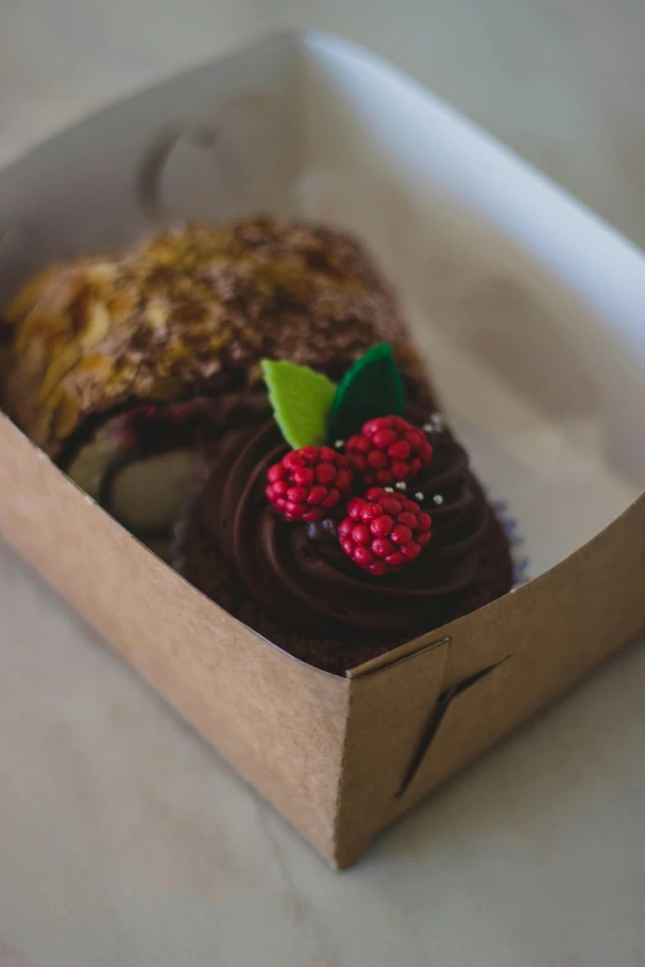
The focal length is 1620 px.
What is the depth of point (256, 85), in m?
0.448
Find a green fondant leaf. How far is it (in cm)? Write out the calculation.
Location: (367, 392)
Endpoints: (334, 439), (391, 347)
Span in the image = √((391 − 334)² + (439 − 347)²) = 108 px
Physical span ≈ 2.4 cm
Depth = focal length × physical span / span in the image = 1620 × 2.4 / 108 = 36.0 cm
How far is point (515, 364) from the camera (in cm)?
44.0
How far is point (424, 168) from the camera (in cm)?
44.0
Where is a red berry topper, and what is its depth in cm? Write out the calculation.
Location: (383, 531)
Endpoints: (339, 536), (430, 525)
Span in the image = √((430 − 339)² + (536 − 525)²) = 92 px
Physical span ≈ 1.9 cm
Depth = focal length × physical span / span in the image = 1620 × 1.9 / 92 = 33.5 cm
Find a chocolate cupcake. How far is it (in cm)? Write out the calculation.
Location: (345, 521)
Endpoints: (189, 511), (503, 531)
Span in the image = √((503 − 189)² + (531 − 511)²) = 315 px
Physical span ≈ 6.8 cm
Depth = focal length × physical span / span in the image = 1620 × 6.8 / 315 = 35.0 cm
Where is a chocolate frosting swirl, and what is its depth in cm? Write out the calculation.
Location: (319, 557)
Endpoints: (203, 525), (480, 562)
Span in the image = √((480 − 203)² + (562 − 525)²) = 279 px
Physical span ≈ 6.0 cm
Depth = focal length × physical span / span in the image = 1620 × 6.0 / 279 = 34.8 cm
